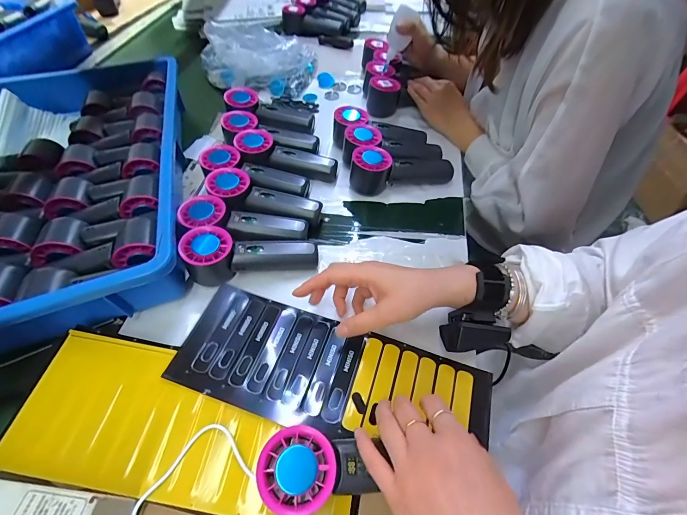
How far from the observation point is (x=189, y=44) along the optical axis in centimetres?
91.7

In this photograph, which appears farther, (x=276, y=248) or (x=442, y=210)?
(x=442, y=210)

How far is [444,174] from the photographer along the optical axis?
51.8 cm

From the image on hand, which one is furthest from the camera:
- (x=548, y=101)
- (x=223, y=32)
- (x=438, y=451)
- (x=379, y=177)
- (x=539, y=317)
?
(x=223, y=32)

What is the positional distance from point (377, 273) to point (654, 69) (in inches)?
15.97

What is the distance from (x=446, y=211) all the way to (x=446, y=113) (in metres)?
0.215

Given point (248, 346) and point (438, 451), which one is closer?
point (438, 451)

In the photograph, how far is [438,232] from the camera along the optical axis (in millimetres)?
465

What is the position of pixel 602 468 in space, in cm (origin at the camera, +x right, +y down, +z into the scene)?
(16.2, 13.2, 21.0)

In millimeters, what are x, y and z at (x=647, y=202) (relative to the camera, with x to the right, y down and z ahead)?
(1231, -222, 1361)

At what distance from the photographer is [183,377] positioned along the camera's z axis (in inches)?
12.78

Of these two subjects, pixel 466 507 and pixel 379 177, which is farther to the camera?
pixel 379 177

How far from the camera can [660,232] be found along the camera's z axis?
291mm

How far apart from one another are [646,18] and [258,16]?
0.814 meters

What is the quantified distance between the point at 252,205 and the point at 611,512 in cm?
45.9

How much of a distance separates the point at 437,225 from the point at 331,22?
0.669 meters

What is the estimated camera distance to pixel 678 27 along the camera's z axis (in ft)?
1.205

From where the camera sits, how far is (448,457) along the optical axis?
21.9 cm

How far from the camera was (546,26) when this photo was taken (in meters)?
0.403

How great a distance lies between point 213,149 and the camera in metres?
0.511

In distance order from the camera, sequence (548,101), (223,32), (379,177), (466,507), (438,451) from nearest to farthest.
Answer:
1. (466,507)
2. (438,451)
3. (548,101)
4. (379,177)
5. (223,32)

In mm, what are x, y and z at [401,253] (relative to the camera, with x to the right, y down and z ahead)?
(77, -6, 446)

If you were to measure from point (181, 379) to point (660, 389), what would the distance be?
369 millimetres
